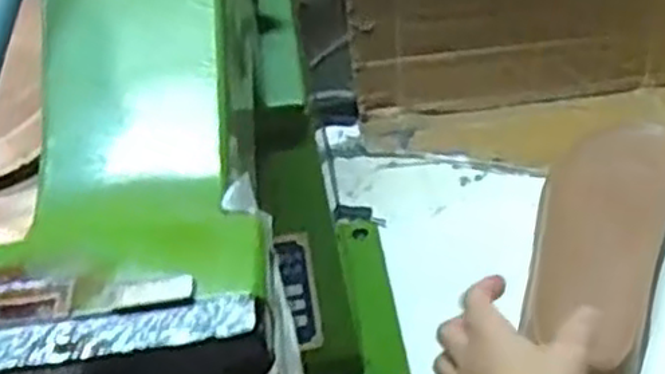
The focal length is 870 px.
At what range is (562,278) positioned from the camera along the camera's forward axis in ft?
1.970

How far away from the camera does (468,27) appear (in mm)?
758

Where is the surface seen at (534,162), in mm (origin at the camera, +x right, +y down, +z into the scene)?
(172, -21, 722)

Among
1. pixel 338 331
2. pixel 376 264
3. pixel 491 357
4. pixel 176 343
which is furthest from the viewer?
pixel 376 264

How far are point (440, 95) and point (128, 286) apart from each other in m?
0.609

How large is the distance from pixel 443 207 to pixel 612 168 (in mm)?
139

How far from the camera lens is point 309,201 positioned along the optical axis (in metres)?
0.534

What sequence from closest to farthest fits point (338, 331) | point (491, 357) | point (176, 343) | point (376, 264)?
point (176, 343) < point (491, 357) < point (338, 331) < point (376, 264)

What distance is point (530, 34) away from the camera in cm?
76.5

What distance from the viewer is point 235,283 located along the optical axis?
19.4cm

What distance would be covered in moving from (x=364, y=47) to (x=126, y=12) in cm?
47.8

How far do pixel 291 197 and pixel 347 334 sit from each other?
0.098 m

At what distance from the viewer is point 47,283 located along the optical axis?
0.638 ft

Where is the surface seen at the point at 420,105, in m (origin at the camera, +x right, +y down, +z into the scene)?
(0.080, -0.073, 0.775)

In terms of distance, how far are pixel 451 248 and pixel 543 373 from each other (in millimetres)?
218

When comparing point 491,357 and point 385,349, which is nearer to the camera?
point 491,357

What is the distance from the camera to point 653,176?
0.652 metres

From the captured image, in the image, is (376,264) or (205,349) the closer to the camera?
(205,349)

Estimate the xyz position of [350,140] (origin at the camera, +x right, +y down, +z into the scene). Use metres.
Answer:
(0.017, -0.041, 0.762)

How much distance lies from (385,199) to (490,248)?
0.097 meters

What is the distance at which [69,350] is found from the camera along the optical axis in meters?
0.182

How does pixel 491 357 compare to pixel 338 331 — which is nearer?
pixel 491 357

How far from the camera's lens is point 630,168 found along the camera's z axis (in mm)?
659
